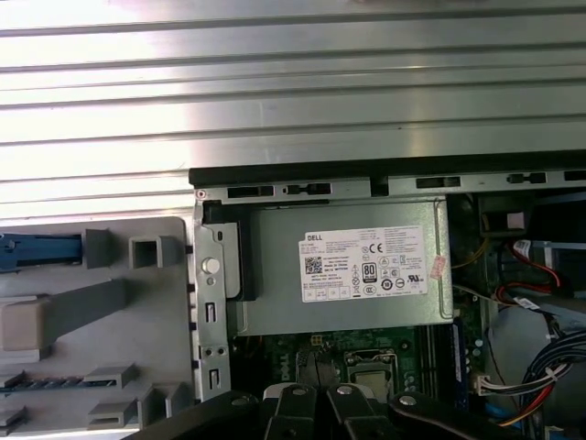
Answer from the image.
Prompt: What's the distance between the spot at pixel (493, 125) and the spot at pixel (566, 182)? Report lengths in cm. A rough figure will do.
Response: 20 cm.

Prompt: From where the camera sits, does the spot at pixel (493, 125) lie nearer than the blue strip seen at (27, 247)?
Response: Nope.

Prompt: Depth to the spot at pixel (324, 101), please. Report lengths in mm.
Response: 386 mm.

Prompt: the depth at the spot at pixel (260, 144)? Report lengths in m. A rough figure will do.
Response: 0.38 m.

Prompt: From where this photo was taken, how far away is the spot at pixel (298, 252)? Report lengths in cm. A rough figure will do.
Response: 22 cm.

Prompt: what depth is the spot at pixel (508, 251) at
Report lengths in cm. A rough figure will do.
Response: 32 cm.

